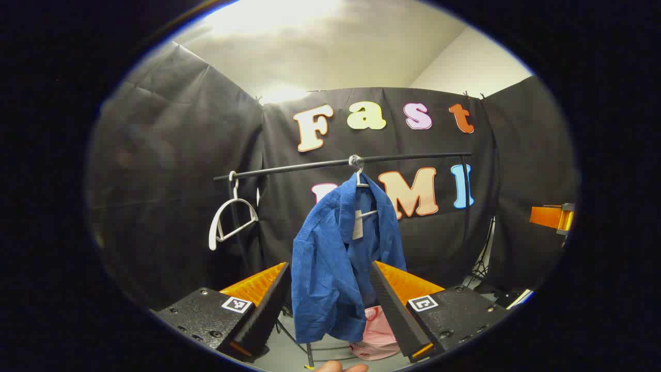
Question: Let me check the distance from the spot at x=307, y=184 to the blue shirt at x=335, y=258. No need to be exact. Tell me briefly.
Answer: That's roughly 68 cm.

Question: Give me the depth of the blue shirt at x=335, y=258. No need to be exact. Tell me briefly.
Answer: 30 cm.

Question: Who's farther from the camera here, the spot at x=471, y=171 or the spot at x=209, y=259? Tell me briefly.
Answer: Looks like the spot at x=471, y=171.

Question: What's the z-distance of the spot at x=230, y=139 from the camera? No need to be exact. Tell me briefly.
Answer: The camera is 65 cm from the spot at x=230, y=139.

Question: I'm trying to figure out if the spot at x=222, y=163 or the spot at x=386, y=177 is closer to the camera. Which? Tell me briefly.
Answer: The spot at x=222, y=163, by the look of it.

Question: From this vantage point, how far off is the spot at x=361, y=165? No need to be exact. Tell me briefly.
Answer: The depth is 44 cm.

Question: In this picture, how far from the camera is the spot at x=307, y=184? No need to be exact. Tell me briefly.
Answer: Around 94 cm.

